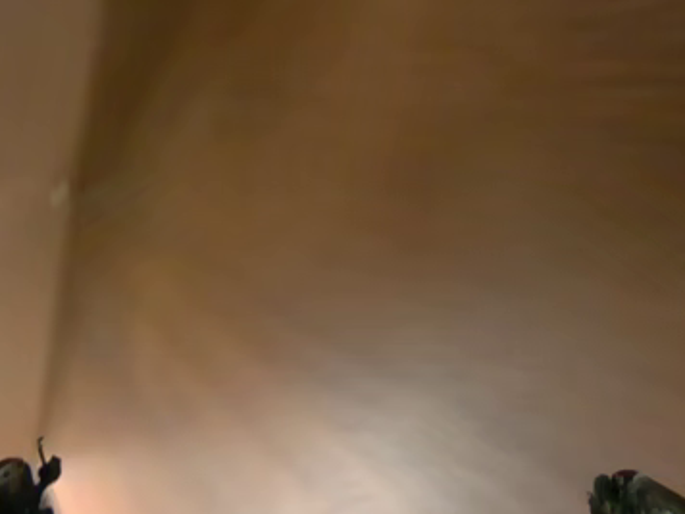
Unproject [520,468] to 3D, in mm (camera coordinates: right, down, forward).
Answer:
(67, 80, 237)

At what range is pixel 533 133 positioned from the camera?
9.66 inches

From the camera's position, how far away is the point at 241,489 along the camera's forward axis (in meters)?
0.400

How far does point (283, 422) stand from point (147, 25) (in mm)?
444

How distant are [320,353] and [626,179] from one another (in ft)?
0.615

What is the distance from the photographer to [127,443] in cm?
57.4

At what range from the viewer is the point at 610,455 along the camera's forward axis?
0.687ft

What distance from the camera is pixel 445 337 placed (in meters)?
0.273

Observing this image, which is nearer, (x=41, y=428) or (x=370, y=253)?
(x=370, y=253)

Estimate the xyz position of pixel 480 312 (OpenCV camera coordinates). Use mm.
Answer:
(56, 23, 258)

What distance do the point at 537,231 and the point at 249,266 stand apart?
0.222m

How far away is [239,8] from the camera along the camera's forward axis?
46.0 centimetres

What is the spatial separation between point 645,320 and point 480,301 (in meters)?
0.069

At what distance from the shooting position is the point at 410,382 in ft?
0.941

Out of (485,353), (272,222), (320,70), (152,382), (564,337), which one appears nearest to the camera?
(564,337)

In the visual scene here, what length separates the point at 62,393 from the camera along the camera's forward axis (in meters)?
0.773

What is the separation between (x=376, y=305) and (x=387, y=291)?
0.010 metres

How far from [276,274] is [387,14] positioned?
0.163 metres

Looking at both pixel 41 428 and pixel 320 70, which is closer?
pixel 320 70

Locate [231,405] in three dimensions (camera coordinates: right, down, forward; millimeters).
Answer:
(-75, 100, 419)

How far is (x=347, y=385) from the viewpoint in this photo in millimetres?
324

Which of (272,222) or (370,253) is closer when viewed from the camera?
(370,253)

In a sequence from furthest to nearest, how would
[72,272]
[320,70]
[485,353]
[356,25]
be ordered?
[72,272] → [320,70] → [356,25] → [485,353]
